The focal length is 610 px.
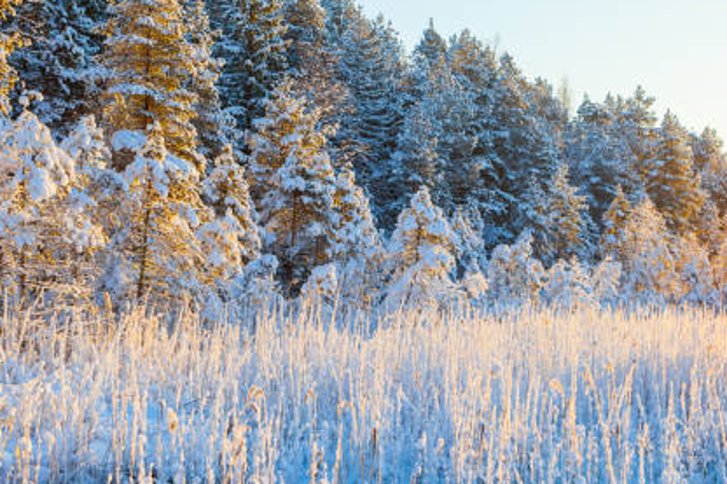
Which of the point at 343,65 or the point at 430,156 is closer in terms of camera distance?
the point at 430,156

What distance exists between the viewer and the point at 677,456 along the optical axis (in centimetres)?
311

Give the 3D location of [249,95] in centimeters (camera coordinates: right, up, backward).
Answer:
(-600, 783, -3299)

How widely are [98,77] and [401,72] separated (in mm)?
26082

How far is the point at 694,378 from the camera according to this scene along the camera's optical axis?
4.70 m

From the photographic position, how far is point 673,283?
22059mm

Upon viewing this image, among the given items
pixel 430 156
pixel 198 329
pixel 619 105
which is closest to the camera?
pixel 198 329

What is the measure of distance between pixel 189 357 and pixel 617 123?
1990 inches

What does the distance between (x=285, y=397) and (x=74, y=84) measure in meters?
20.5

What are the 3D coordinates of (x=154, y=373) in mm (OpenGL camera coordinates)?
(-1773, -1122, -5443)

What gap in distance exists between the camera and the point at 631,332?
718 cm

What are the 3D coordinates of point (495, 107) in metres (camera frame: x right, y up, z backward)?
(8.60, 8.75, -38.60)

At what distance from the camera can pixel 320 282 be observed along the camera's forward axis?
1355cm

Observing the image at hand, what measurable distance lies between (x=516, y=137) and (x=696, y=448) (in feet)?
118

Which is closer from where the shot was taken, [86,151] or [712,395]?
[712,395]

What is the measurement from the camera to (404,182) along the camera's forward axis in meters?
32.2

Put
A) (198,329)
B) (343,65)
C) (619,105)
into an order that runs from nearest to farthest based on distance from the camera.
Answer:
(198,329), (343,65), (619,105)

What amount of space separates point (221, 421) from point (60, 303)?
19.6ft

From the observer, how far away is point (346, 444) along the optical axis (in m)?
4.25

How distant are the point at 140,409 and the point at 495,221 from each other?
111ft

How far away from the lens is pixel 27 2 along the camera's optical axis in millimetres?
21253

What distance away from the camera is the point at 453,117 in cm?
3492

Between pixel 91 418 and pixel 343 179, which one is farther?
pixel 343 179
